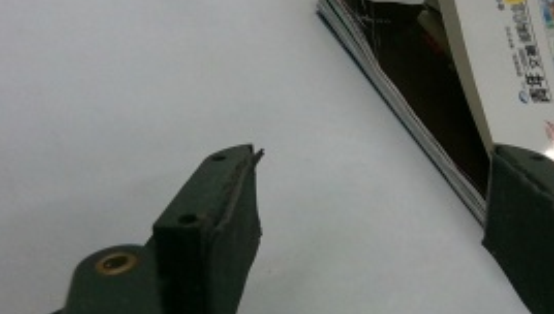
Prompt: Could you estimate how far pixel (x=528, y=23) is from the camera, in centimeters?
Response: It's 20.1 cm away.

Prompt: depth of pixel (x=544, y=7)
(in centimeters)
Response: The camera is 20.0 cm from pixel (x=544, y=7).

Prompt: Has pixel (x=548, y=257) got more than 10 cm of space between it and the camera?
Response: Nope.

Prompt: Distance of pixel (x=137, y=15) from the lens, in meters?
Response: I'd say 0.206 m.

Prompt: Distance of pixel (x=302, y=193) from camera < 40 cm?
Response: Yep.

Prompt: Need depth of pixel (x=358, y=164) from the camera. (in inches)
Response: I'd say 7.6 in.

